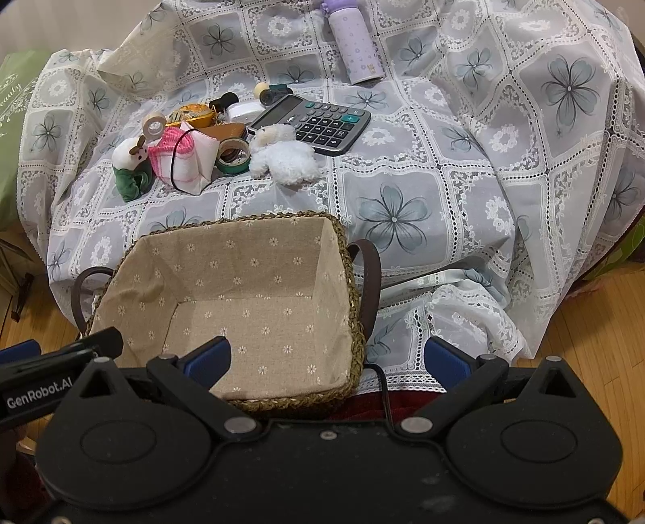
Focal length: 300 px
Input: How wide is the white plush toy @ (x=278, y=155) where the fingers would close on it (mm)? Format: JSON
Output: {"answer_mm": 72}
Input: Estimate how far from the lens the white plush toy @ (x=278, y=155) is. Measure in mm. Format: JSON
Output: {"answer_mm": 309}
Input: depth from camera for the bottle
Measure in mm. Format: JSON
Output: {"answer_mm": 400}
